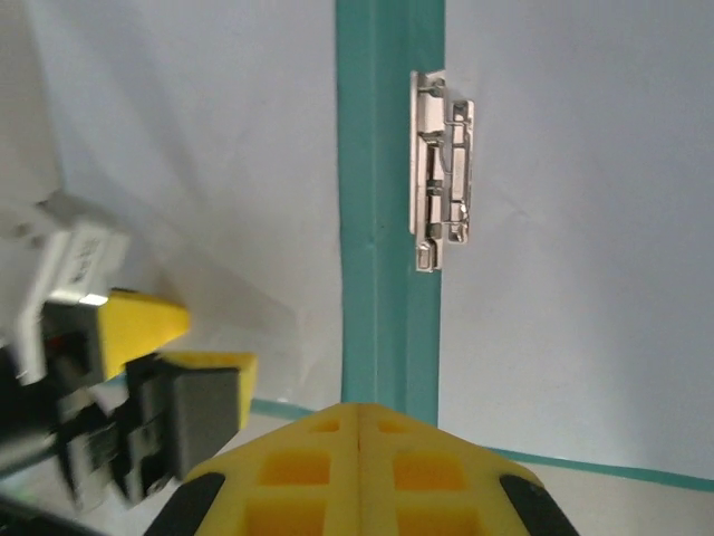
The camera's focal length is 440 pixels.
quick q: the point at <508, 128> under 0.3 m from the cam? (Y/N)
Y
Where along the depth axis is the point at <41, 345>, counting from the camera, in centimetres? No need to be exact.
approx. 19 cm
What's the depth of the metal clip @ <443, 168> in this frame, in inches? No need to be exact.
approx. 9 in
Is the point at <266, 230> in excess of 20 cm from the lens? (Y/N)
Y
